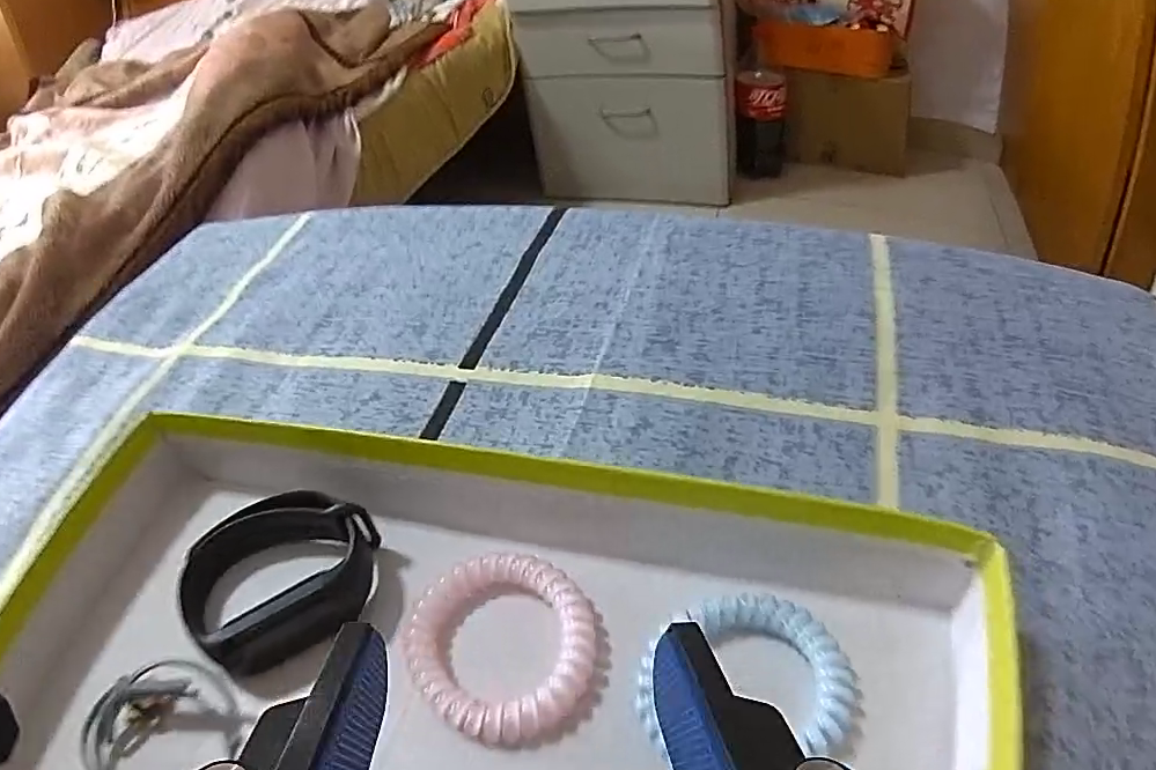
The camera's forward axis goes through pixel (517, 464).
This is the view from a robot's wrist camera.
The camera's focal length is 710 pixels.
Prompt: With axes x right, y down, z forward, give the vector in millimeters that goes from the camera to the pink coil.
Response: [5, 61, 167]

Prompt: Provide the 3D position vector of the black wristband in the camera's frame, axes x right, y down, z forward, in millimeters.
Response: [-58, 41, 186]

